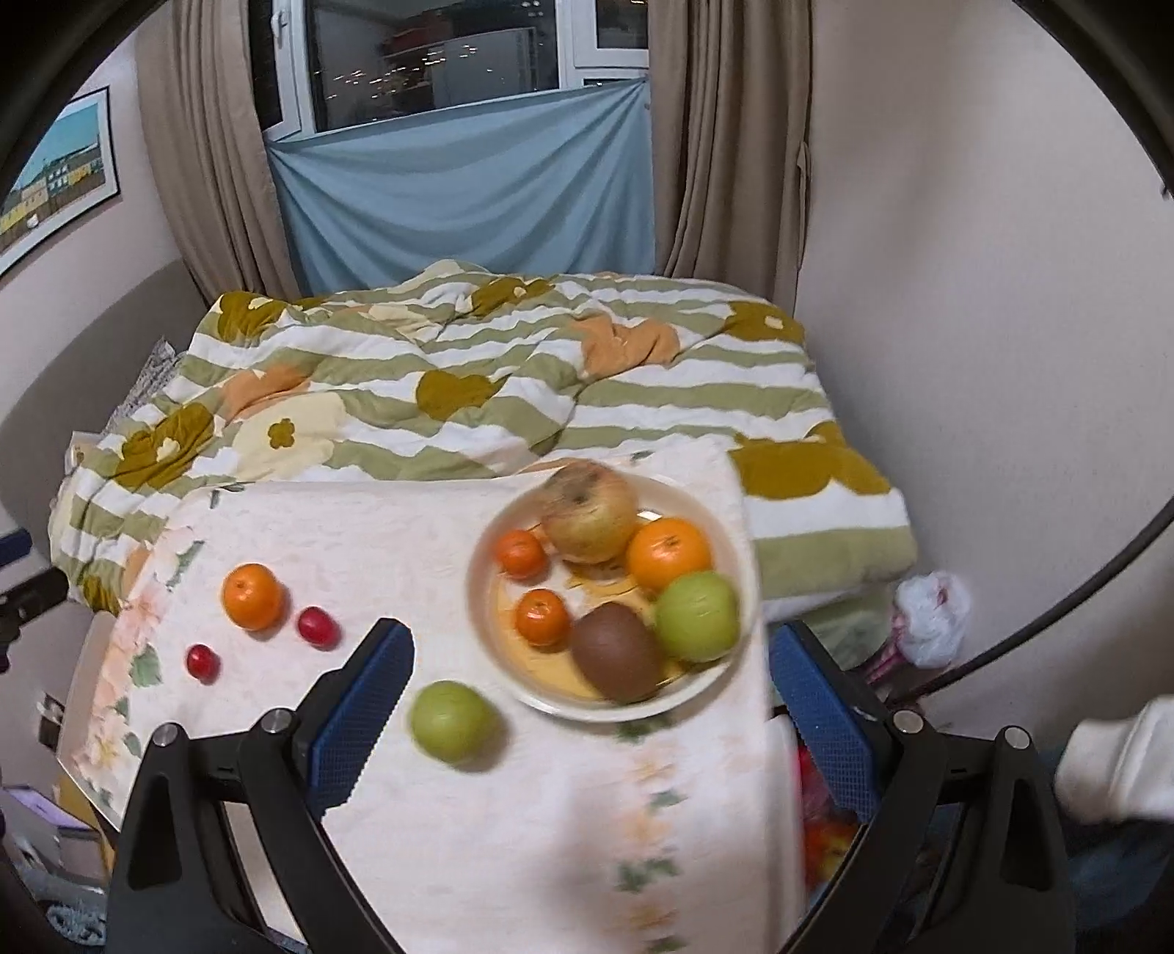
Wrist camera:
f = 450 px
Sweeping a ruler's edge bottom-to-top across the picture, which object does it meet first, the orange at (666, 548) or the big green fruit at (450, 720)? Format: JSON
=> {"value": "the big green fruit"}
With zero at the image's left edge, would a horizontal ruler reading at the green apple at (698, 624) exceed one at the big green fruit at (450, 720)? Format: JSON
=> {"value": "yes"}
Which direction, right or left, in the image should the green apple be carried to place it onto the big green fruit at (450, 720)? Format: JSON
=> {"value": "left"}
